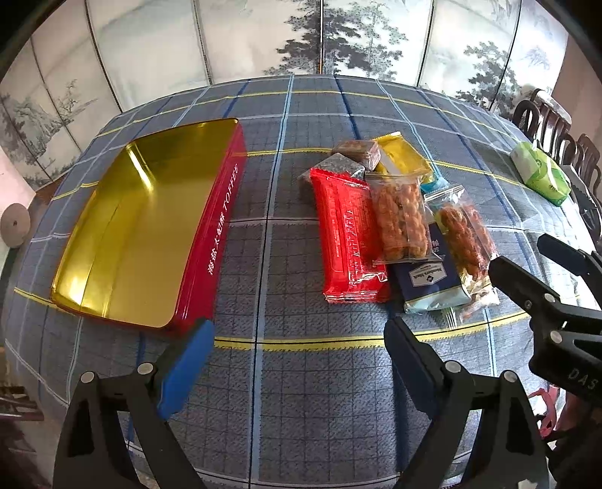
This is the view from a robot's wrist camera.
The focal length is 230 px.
[INFO] farther of the red tin at 221,230 and the dark blue packet at 427,277: the red tin
[INFO] estimated 3D distance, the dark blue packet at 427,277 to the red tin at 221,230: 0.170 meters
[INFO] the surface at 270,323/the surface at 369,380 farther from lens: the surface at 270,323
[INFO] the surface at 366,439 depth estimate: 0.116 meters
[INFO] the surface at 197,88 range from camera: 0.432 meters
[INFO] closest to lens, the surface at 467,241 or the surface at 341,438: the surface at 341,438
